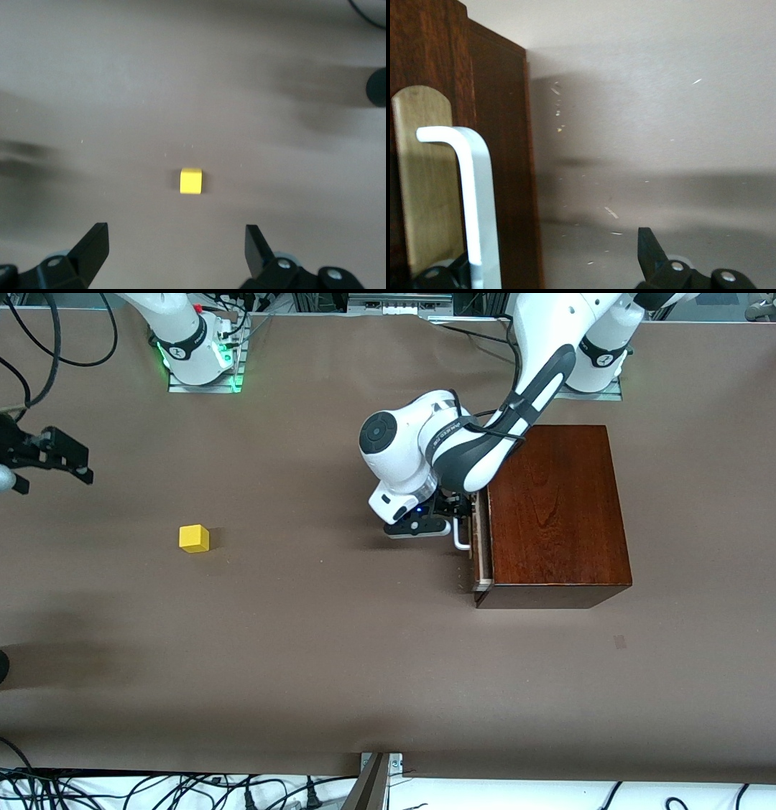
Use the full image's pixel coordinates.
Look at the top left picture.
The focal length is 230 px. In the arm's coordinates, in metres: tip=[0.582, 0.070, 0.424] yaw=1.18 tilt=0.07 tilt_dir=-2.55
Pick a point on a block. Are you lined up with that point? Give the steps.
Block: at (191, 181)
Spot straight below the gripper: (198, 156)
Offset right in the image ≈ -0.018 m
Offset up in the image ≈ -0.054 m
Image right, in the arm's axes = (cos(yaw), sin(yaw)) = (cos(1.18), sin(1.18)) = (0.381, 0.925)
Image up, in the arm's axes = (-sin(yaw), cos(yaw)) = (-0.925, 0.381)
Move = offset right × image right + offset up × image up = -0.018 × (0.381, 0.925) + (-0.054) × (-0.925, 0.381) = (0.043, -0.037) m
Target = tip + move = (0.582, 0.070) + (0.043, -0.037) = (0.625, 0.033) m
Distance to move = √(0.043² + (-0.037)²) = 0.057 m
Lined up (within 0.02 m)? 0.057 ≥ 0.02, so no
